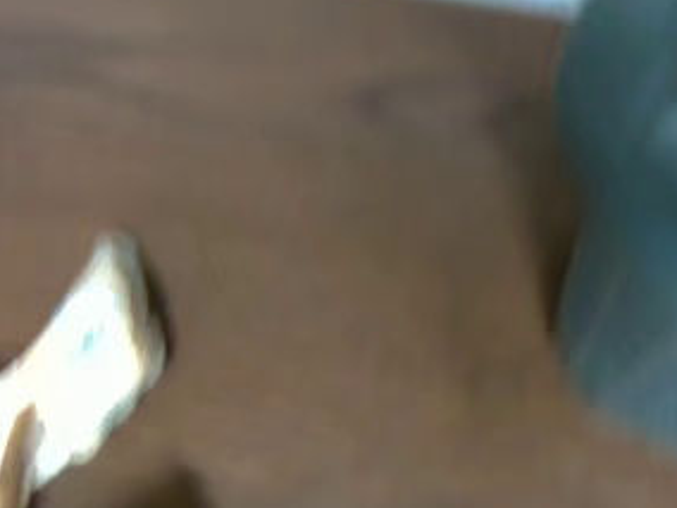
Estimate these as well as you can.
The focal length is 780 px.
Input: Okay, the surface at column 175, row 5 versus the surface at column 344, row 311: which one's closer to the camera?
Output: surface at column 344, row 311
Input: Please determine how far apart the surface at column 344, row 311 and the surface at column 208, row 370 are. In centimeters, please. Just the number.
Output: 8.5
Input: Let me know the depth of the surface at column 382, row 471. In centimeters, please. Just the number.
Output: 43.8
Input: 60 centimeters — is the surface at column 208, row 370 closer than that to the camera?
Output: Yep.
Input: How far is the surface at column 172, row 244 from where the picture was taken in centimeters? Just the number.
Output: 50.1
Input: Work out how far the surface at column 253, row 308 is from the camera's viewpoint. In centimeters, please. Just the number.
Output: 48.2
